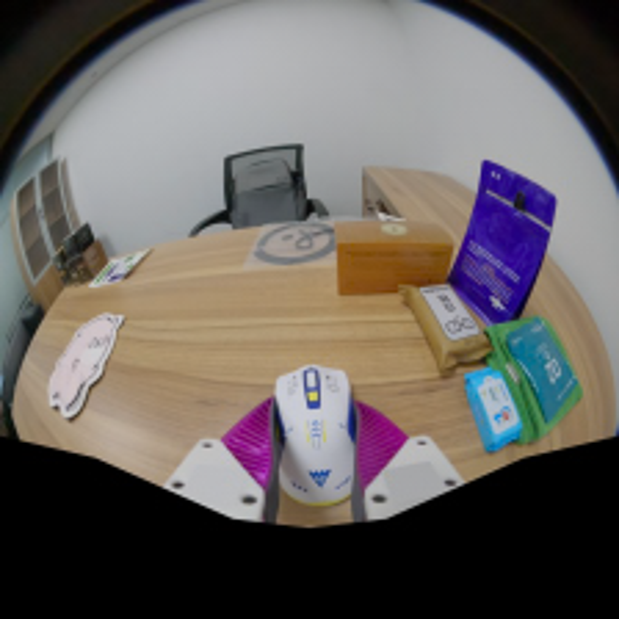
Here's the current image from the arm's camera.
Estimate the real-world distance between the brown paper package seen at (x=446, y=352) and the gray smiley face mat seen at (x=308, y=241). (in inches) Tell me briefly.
Estimated: 12.4 in.

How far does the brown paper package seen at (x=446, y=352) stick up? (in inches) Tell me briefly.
It stands 1.2 in high.

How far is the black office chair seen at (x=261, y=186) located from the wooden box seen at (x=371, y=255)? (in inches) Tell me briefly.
The distance is about 35.5 in.

